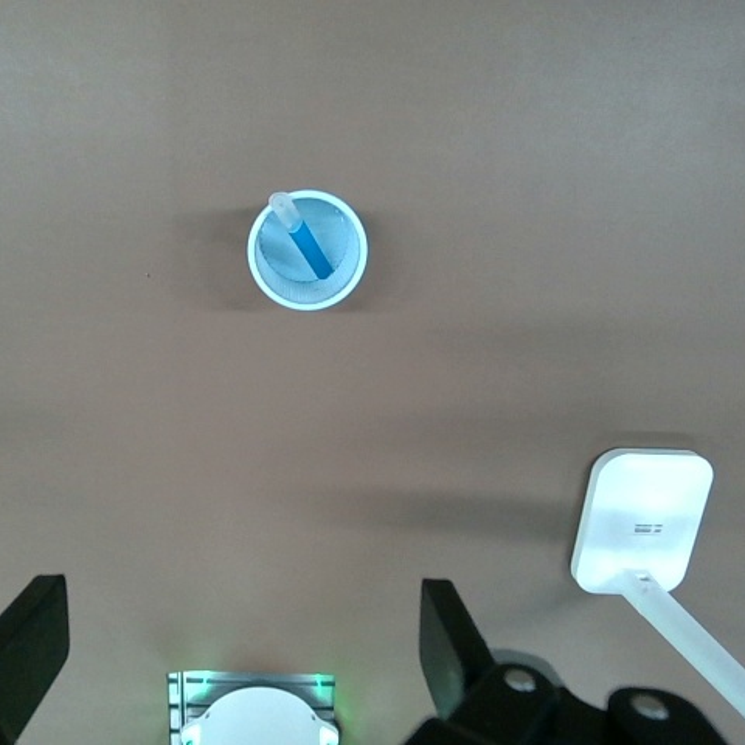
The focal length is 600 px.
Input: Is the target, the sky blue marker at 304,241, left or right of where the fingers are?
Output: right
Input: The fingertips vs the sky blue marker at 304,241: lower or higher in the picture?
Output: lower
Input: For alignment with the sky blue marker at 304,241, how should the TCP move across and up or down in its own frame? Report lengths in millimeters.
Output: right by 26, then up by 128
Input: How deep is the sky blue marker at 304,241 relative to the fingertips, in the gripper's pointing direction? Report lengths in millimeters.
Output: 329
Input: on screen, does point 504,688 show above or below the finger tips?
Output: below
